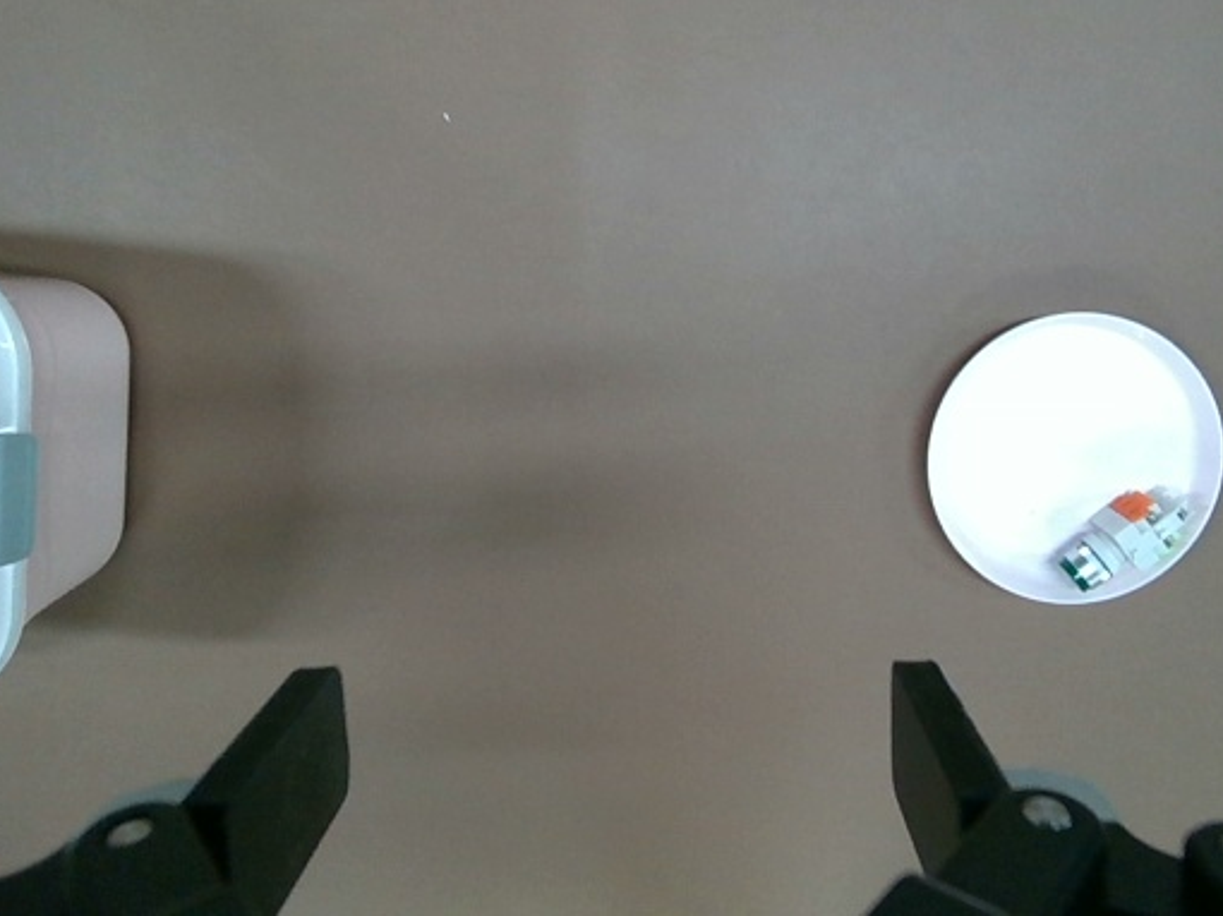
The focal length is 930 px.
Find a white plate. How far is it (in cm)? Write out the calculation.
Position in the image: (1075, 411)
Endpoints: (1076, 315), (1076, 603)
Size in pixels = 603 − 315 = 288 px
Real size ≈ 18.2 cm
Depth = focal length × real size ÷ size in pixels = 930 × 18.2 ÷ 288 = 58.8 cm
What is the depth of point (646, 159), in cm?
57.8
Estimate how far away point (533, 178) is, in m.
0.579
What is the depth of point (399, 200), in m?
0.582
